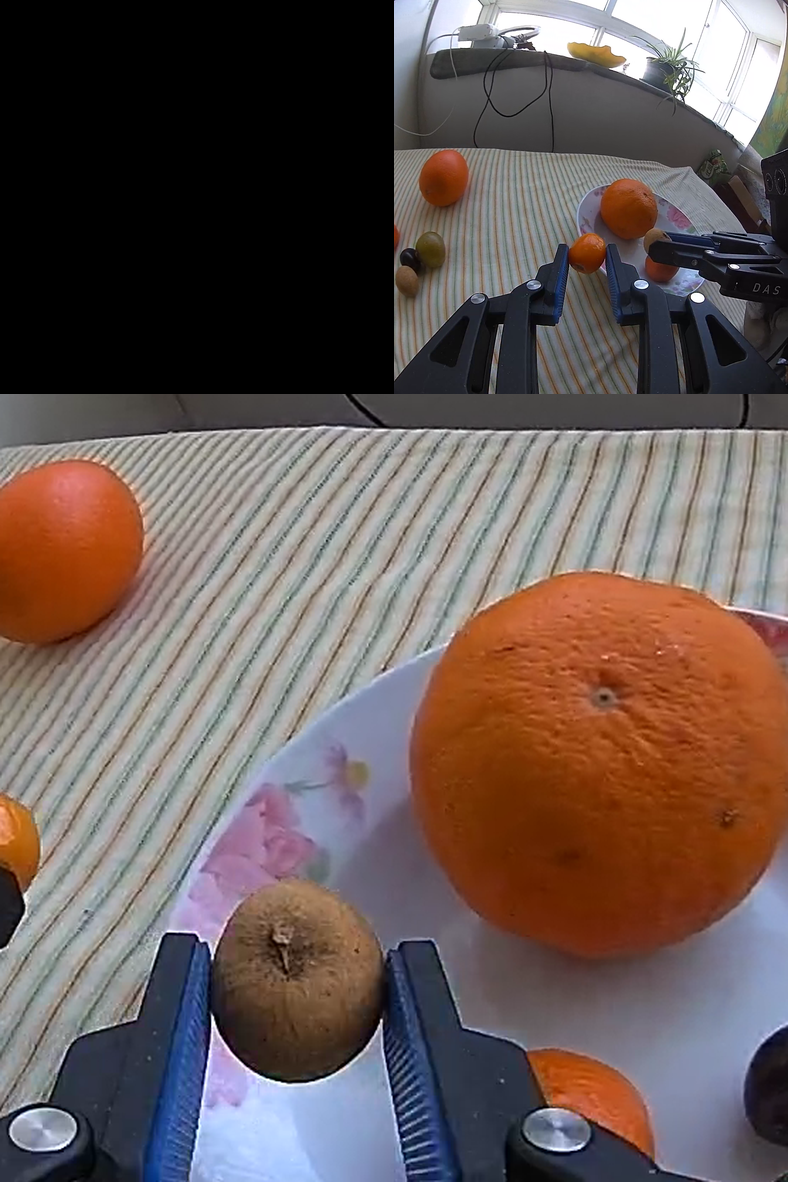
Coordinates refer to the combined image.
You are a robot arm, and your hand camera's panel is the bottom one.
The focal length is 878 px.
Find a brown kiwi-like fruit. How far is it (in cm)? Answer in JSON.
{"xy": [296, 979], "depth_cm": 10.9}
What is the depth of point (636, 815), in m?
0.13
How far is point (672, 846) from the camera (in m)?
0.13
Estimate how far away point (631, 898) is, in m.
0.13
